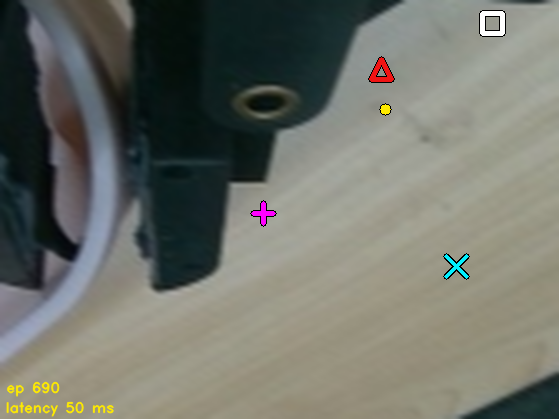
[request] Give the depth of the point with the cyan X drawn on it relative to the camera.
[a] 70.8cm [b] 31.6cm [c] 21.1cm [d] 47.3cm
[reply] b
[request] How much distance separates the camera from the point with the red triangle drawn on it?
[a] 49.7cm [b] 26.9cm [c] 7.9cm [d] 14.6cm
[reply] b
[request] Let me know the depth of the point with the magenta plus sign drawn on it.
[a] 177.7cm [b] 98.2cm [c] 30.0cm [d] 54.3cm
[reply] c
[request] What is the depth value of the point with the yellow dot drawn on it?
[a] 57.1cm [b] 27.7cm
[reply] b
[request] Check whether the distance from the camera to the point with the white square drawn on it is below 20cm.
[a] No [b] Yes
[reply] a
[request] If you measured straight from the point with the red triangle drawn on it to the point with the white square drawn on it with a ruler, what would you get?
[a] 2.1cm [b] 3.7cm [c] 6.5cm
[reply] b
